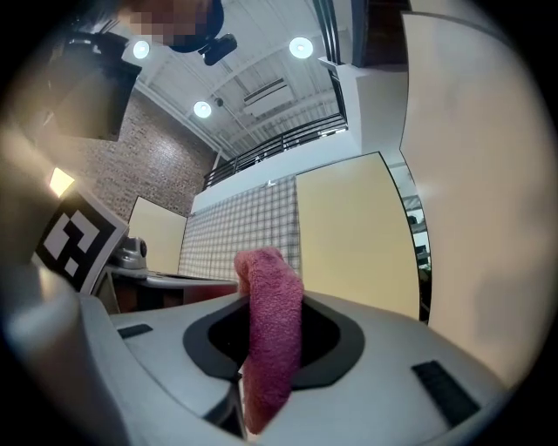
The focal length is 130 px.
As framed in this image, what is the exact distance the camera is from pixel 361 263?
2.282 ft

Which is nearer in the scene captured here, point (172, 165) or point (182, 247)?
point (182, 247)

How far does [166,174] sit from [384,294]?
395.2cm

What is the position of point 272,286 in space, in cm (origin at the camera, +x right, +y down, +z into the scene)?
(-0.5, 4.6, 8.8)

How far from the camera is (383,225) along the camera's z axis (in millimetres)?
697

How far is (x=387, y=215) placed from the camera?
69.8 cm

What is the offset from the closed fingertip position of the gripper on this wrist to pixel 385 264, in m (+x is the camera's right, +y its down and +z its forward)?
(0.623, 0.195, 0.515)

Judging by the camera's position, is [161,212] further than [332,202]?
Yes

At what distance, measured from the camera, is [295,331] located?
0.07 m

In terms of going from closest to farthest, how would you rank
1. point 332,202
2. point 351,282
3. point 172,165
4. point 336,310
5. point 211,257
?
point 336,310 → point 351,282 → point 332,202 → point 211,257 → point 172,165

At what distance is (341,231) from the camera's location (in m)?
0.82

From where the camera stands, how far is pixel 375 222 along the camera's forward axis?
0.73 m

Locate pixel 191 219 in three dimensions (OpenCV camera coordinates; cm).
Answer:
(-131.6, -2.7, 175.5)

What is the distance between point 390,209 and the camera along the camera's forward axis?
69.8 centimetres

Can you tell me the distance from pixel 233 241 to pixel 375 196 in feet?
4.06

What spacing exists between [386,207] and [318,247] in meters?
0.53

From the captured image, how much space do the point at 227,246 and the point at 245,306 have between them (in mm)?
1257

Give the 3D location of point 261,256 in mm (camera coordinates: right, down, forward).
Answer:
(-14, 28, 105)

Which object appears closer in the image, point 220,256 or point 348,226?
point 348,226

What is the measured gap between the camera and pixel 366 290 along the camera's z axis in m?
0.63

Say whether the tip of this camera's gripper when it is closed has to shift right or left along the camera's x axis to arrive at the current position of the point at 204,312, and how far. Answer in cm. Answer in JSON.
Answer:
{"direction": "left", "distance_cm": 3.4}

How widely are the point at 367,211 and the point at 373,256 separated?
11.64 inches

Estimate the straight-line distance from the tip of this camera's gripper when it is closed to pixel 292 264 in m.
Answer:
0.84

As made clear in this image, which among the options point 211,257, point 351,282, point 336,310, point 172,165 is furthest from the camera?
point 172,165

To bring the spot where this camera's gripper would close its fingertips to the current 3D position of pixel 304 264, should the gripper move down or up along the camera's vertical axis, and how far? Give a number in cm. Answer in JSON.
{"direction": "down", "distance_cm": 23.7}

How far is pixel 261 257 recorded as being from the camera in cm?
10.4
